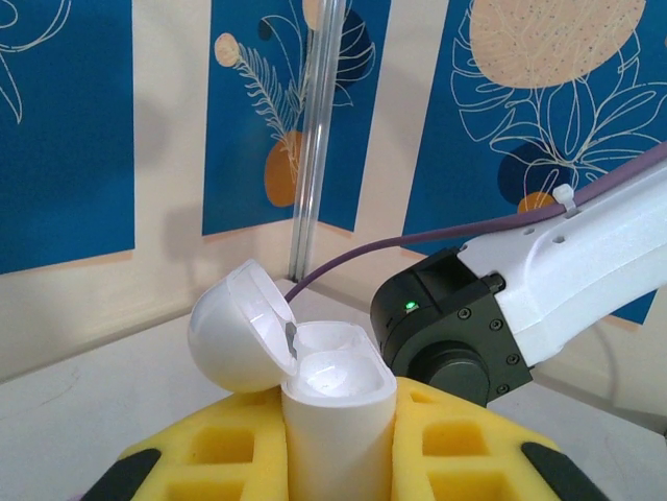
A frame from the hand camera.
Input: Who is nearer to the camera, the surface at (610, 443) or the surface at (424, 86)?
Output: Looking at the surface at (610, 443) and the surface at (424, 86), the camera sits closer to the surface at (610, 443).
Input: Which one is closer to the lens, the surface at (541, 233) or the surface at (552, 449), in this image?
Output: Between the surface at (541, 233) and the surface at (552, 449), the lens is nearest to the surface at (552, 449).
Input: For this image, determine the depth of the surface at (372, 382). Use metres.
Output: In camera coordinates, the surface at (372, 382) has a depth of 0.071 m.
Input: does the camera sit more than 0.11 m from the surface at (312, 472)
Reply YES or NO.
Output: NO
